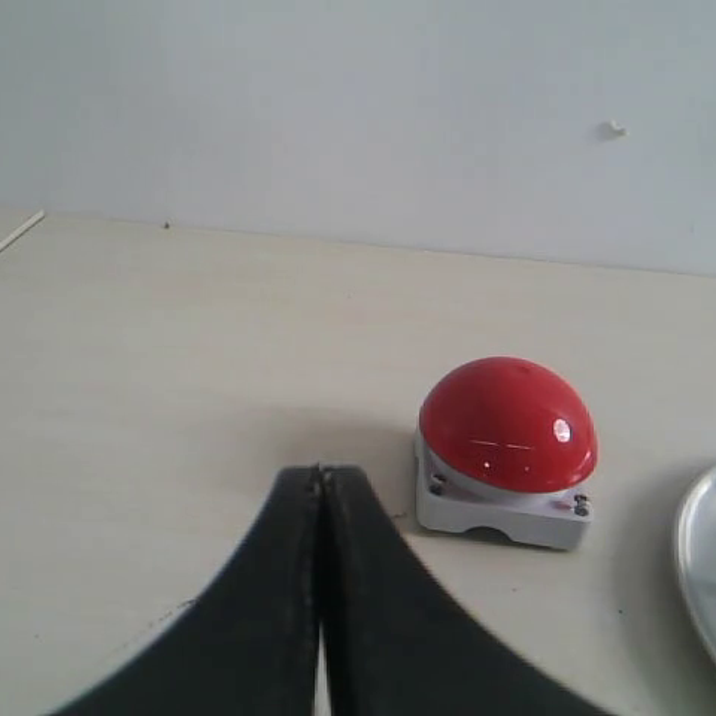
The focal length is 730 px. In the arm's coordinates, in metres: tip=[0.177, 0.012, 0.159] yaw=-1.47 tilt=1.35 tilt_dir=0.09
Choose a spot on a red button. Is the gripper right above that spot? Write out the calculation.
Red button: pixel (507, 424)
Going straight down, the gripper lands: below the picture
Error right in the picture ~ 0.100 m
Error up in the picture ~ 0.192 m
Picture right, in the arm's axes = (cos(yaw), sin(yaw)) = (cos(-1.47), sin(-1.47)) = (0.101, -0.995)
Picture up, in the arm's axes = (-sin(yaw), cos(yaw)) = (0.995, 0.101)
Move = error right * picture right + error up * picture up = 0.100 * (0.101, -0.995) + 0.192 * (0.995, 0.101) = (0.201, -0.080) m
Target = tip + move = (0.177, 0.012) + (0.201, -0.080) = (0.378, -0.068) m
Length of the move = sqrt(0.201**2 + (-0.080)**2) = 0.216 m
Lined up (within 0.02 m)? 0.216 >= 0.02, so no
